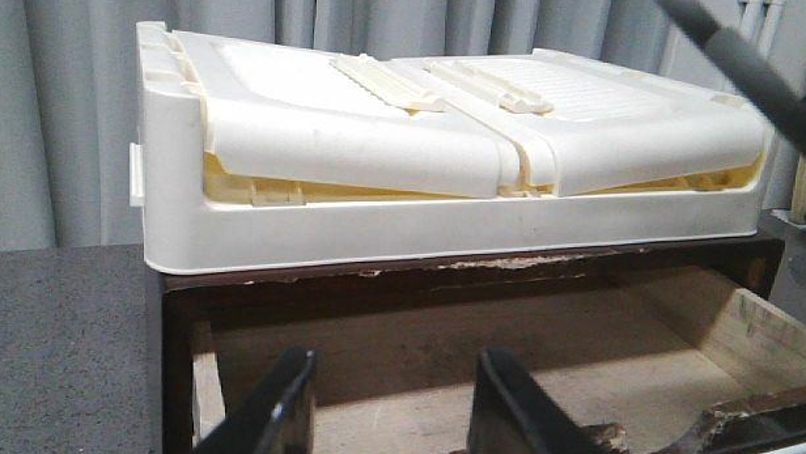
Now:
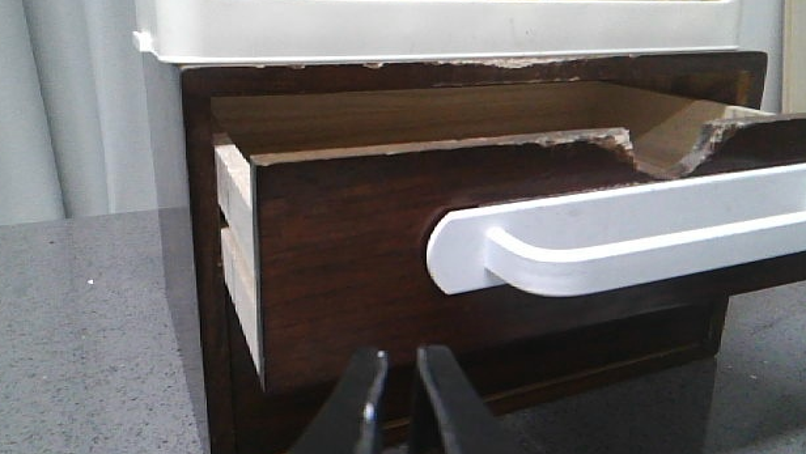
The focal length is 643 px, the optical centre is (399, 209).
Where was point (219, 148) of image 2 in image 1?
[197, 363]
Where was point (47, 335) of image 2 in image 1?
[22, 416]
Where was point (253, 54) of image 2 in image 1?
[245, 262]
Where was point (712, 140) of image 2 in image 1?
[712, 431]
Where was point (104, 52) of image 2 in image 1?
[108, 86]
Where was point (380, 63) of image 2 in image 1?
[376, 271]
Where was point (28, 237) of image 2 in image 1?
[15, 271]
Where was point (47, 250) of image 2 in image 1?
[33, 292]
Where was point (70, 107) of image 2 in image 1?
[69, 137]
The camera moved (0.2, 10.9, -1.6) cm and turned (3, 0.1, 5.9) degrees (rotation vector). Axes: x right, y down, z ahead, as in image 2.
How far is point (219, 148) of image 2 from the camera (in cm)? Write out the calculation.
In image 1: (197, 363)
Lens distortion: small
Corrected for the turn = (197, 363) rotated by (-3, -0.1, -5.9) degrees = (212, 420)
Disparity in y = 420 - 148 = 272 px
Pixels from centre = 420 - 209 = 211 px
Depth = (focal length * move down - pixels from centre * move ahead) / disparity = (643 * 10.9 - 211 * (-1.6)) / 272 = (7008.7 - (-337.6)) / 272 = 7346.3 / 272 = 27.0 cm
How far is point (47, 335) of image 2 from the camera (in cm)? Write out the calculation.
In image 1: (22, 416)
Lens distortion: small
Corrected for the turn = (22, 416) rotated by (-3, -0.1, -5.9) degrees = (38, 493)
Disparity in y = 493 - 335 = 158 px
Pixels from centre = 493 - 209 = 284 px
Depth = (focal length * move down - pixels from centre * move ahead) / disparity = (643 * 10.9 - 284 * (-1.6)) / 158 = (7008.7 - (-454.4)) / 158 = 7463.1 / 158 = 47.2 cm
